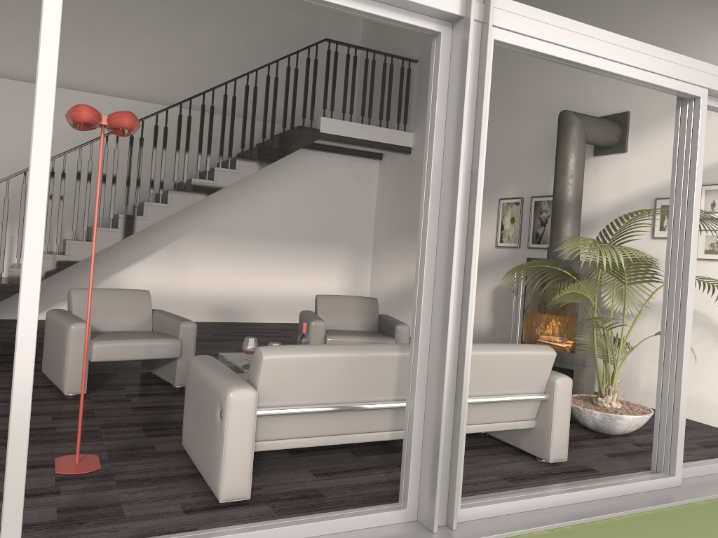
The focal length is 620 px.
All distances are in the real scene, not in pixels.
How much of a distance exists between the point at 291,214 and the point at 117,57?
3463 millimetres

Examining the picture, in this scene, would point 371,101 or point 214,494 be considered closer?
point 214,494

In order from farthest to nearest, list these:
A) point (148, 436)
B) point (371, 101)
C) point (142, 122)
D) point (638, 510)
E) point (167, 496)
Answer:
point (371, 101), point (142, 122), point (148, 436), point (638, 510), point (167, 496)

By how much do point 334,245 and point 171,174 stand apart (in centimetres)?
271

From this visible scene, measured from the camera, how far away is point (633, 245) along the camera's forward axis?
570 cm

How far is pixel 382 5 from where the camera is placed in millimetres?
2583

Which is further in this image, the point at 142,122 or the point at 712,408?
the point at 142,122

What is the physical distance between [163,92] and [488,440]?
7.62 m

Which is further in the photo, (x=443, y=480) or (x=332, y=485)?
(x=332, y=485)

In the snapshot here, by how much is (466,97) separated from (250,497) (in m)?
2.06

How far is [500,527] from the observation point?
272cm

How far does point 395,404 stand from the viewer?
10.4 feet

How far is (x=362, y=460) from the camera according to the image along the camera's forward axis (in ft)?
11.5

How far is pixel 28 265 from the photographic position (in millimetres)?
1948

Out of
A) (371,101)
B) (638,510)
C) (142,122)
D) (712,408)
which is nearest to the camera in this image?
(638,510)

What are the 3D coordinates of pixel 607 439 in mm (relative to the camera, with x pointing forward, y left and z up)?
(4318, -1728, -1354)

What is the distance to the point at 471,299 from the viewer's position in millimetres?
2669

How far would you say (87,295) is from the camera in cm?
503

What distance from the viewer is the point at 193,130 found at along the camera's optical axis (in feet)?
28.9

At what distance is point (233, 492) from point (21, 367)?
3.89 ft

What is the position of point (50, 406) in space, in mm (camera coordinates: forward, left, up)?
(4130, 2048, -1076)

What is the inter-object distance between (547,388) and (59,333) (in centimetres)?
340

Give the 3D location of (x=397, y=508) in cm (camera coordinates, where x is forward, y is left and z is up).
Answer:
(270, -17, -115)
